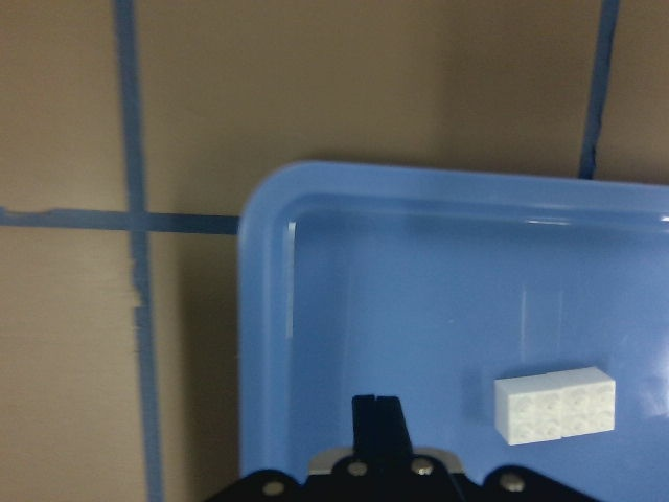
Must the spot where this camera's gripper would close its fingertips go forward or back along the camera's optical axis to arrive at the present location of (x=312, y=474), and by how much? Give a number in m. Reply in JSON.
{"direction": "back", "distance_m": 0.041}

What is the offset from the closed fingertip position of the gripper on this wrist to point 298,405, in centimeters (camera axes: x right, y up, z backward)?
(-3.5, -3.0, -11.9)

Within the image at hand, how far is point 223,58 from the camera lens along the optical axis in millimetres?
237

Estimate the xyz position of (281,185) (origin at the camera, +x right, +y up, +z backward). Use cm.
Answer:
(-2.5, 3.1, -22.2)

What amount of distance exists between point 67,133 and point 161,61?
0.191 feet

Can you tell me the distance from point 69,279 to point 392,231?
17.2cm

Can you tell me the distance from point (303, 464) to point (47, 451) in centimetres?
14.5

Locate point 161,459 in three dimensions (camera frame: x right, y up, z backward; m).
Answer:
(-0.101, -0.119, -0.280)

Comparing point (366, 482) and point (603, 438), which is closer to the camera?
point (366, 482)

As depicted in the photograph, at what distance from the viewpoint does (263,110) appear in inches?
9.63

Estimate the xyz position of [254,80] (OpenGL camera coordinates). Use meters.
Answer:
(-0.041, 0.086, -0.241)

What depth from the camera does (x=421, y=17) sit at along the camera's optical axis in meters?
0.24

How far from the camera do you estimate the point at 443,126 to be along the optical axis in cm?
25.6

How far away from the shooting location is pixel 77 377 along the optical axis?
0.26 meters

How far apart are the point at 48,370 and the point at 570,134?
311mm

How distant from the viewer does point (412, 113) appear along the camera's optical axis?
25.3 cm

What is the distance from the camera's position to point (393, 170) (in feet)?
0.74

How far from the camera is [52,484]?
0.907ft

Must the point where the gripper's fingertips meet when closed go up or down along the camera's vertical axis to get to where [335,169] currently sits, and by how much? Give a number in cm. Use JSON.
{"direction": "up", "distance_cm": 9.6}

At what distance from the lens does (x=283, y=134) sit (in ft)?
0.81

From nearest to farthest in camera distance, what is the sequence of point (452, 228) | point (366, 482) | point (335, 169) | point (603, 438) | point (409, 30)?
1. point (366, 482)
2. point (335, 169)
3. point (409, 30)
4. point (452, 228)
5. point (603, 438)

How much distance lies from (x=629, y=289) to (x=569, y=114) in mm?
110

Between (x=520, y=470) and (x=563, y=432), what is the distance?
0.20 metres

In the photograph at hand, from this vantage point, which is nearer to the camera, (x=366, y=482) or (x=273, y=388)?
(x=366, y=482)

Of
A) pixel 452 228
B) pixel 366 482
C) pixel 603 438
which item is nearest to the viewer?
pixel 366 482

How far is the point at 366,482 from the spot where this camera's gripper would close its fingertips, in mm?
53
